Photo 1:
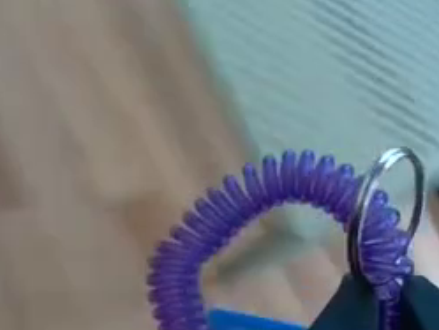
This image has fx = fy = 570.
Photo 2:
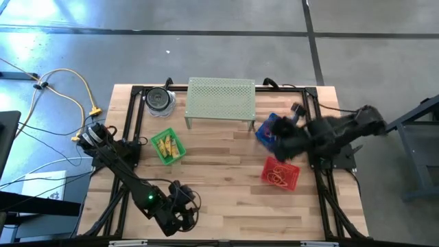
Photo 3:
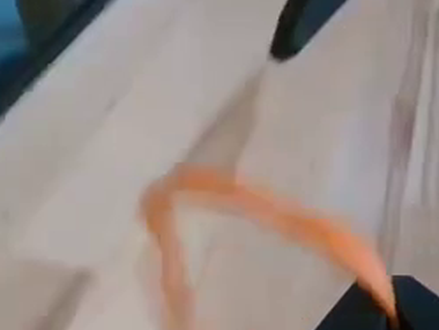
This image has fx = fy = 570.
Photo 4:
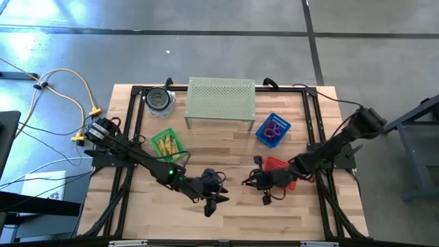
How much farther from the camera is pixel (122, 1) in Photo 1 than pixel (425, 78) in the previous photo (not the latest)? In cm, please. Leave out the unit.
11
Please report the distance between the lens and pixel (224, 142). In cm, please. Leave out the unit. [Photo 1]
48
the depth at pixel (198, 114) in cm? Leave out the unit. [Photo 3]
36
